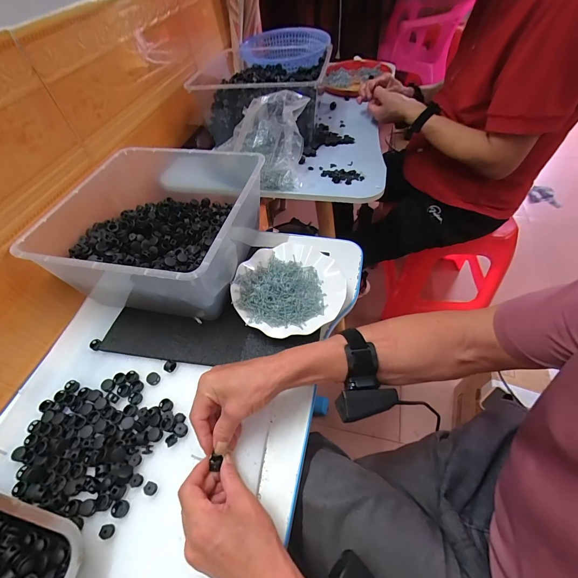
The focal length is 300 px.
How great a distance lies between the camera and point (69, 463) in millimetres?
378

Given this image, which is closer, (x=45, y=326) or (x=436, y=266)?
(x=45, y=326)

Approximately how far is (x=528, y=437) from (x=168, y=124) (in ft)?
2.953

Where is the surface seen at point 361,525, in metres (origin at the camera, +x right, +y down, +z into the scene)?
(0.086, 0.281, 0.357)

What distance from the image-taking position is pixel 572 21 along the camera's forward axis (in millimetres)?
427

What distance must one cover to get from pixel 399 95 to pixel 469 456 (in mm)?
727

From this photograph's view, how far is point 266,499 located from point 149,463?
15.3 centimetres

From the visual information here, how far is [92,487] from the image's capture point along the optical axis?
36.2 centimetres

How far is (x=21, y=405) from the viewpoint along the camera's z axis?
445 millimetres

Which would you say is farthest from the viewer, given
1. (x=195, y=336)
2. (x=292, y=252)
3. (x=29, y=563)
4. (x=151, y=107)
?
(x=151, y=107)

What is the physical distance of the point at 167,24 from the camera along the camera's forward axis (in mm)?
775

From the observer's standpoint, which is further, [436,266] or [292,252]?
[436,266]

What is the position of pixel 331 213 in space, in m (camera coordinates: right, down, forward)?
(0.099, -0.177, 0.710)

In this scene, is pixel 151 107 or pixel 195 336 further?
pixel 151 107

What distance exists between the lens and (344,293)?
19.24 inches

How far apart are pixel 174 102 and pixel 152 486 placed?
771 millimetres

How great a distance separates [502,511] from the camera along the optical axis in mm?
347

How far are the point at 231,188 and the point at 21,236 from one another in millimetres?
361

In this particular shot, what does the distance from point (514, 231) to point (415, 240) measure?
0.910 feet

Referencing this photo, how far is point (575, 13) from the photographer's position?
1.385 feet

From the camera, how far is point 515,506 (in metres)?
0.328

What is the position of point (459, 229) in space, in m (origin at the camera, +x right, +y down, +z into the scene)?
(0.432, -0.150, 0.768)

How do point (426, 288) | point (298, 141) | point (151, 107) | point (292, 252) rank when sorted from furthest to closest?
point (426, 288), point (151, 107), point (298, 141), point (292, 252)
